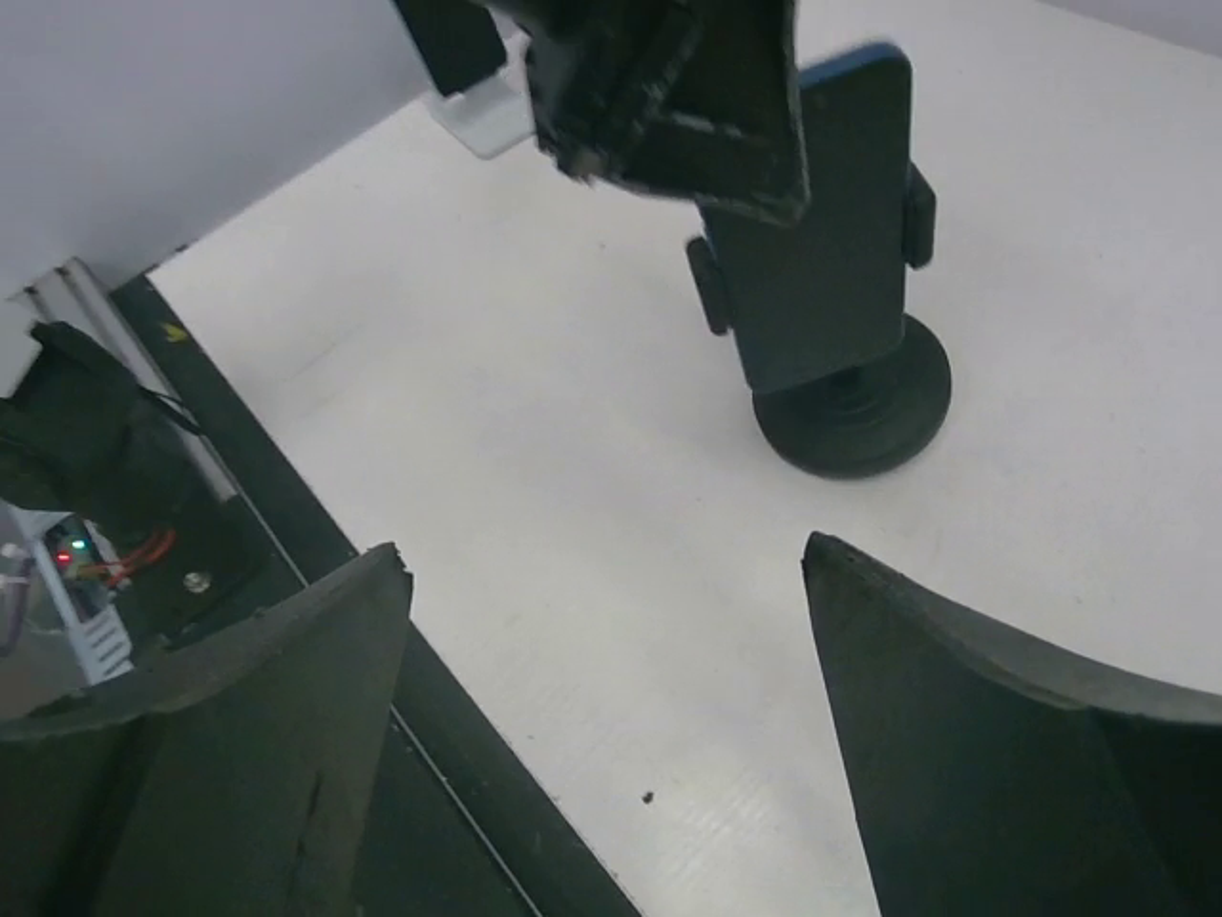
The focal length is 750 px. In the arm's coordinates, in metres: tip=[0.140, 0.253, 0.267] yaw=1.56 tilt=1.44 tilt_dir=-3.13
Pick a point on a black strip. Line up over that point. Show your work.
Black strip: at (562, 877)
Spot straight below the gripper: (694, 776)
Offset right in the image ≈ -0.066 m
Offset up in the image ≈ -0.043 m
Image right, in the arm's axes = (cos(yaw), sin(yaw)) = (cos(1.56), sin(1.56)) = (0.011, 1.000)
Image up, in the arm's axes = (-sin(yaw), cos(yaw)) = (-1.000, 0.011)
Move = offset right × image right + offset up × image up = -0.066 × (0.011, 1.000) + (-0.043) × (-1.000, 0.011) = (0.042, -0.066) m
Goal = tip + move = (0.140, 0.253) + (0.042, -0.066) = (0.182, 0.187) m
Length of the move = √(0.042² + (-0.066)²) = 0.078 m
Lined up before moving (within 0.02 m)? 0.078 ≥ 0.02, so no
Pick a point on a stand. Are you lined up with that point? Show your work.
Stand: at (804, 276)
Spot straight below the gripper: (694, 776)
Offset right in the image ≈ 0.062 m
Offset up in the image ≈ 0.148 m
Image right, in the arm's axes = (cos(yaw), sin(yaw)) = (cos(1.56), sin(1.56)) = (0.011, 1.000)
Image up, in the arm's axes = (-sin(yaw), cos(yaw)) = (-1.000, 0.011)
Move = offset right × image right + offset up × image up = 0.062 × (0.011, 1.000) + 0.148 × (-1.000, 0.011) = (-0.147, 0.064) m
Goal = tip + move = (0.140, 0.253) + (-0.147, 0.064) = (-0.007, 0.317) m
Length of the move = √((-0.147)² + 0.064²) = 0.160 m
Lined up (within 0.02 m)? 0.160 ≥ 0.02, so no
